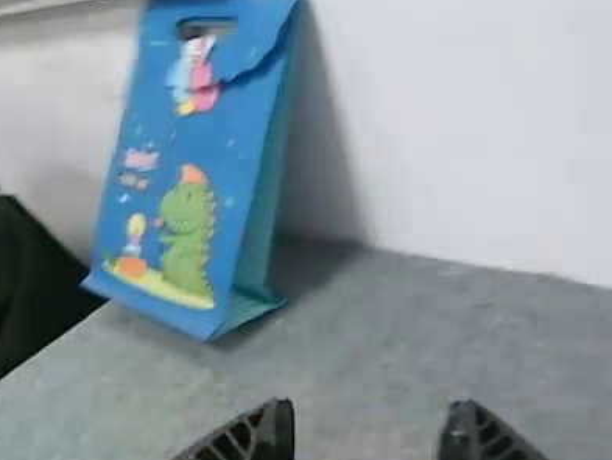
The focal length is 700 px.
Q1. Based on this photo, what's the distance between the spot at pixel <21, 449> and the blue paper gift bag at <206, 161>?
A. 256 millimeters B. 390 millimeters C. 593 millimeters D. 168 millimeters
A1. A. 256 millimeters

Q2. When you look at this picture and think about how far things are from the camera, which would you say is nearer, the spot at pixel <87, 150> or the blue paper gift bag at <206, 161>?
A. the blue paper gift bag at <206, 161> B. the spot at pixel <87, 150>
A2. A. the blue paper gift bag at <206, 161>

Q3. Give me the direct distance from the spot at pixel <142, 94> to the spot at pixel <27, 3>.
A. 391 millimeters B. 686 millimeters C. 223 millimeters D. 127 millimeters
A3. C. 223 millimeters

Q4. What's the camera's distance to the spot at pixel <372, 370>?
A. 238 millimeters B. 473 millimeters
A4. B. 473 millimeters

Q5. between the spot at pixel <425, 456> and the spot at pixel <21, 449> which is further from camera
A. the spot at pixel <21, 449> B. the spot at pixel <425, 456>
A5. A. the spot at pixel <21, 449>

